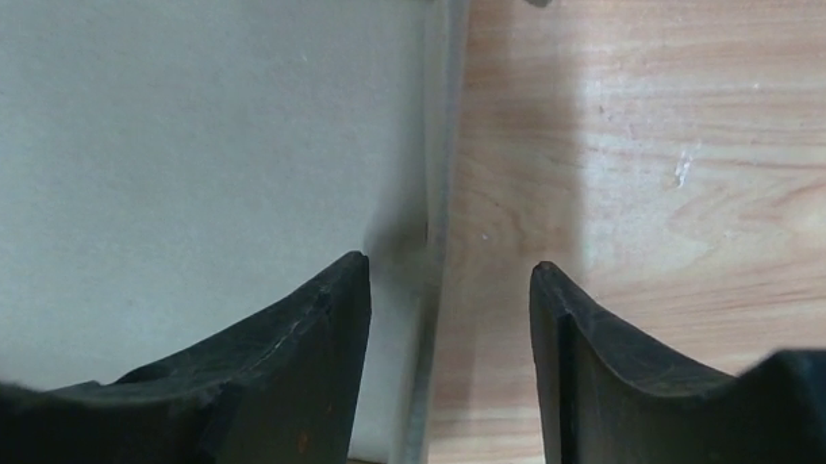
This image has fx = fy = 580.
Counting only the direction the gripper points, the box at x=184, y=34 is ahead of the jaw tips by 0.04 m.
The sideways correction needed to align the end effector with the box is 0.06 m left.
